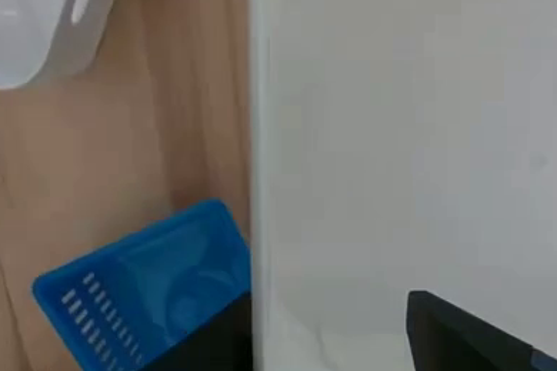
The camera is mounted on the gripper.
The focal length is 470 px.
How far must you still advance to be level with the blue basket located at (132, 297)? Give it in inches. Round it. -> 7in
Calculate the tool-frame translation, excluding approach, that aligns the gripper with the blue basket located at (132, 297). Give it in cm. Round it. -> Left by 12cm, down by 9cm
